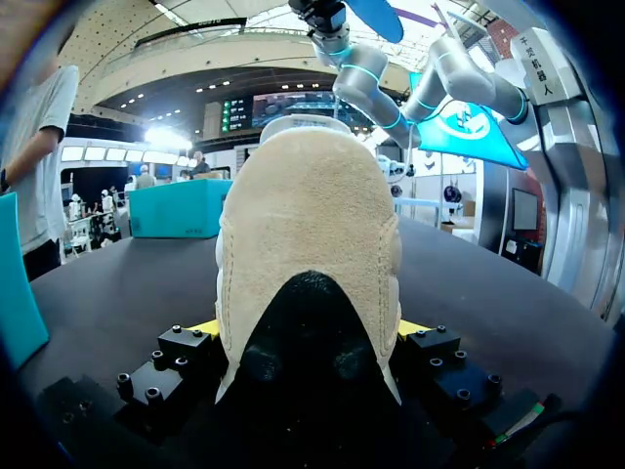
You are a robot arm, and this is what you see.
measured depth of the point at x=251, y=216 (millimetres) ... 66
measured depth of the point at x=206, y=341 (millimetres) ... 69
the point at x=456, y=132 distance from lens (millimetres) ... 1055
the point at x=308, y=98 distance to camera (millimetres) ... 5570
